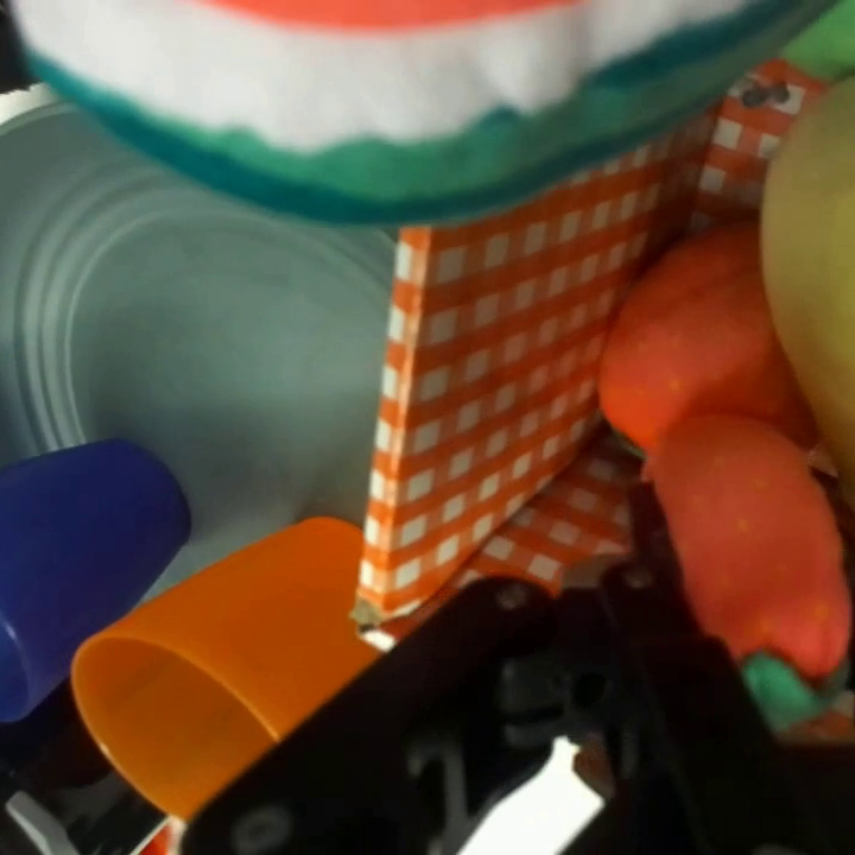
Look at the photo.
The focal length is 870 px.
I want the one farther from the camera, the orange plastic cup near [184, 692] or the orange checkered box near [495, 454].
The orange plastic cup.

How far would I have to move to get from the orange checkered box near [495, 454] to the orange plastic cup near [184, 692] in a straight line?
I get 17.0 centimeters.

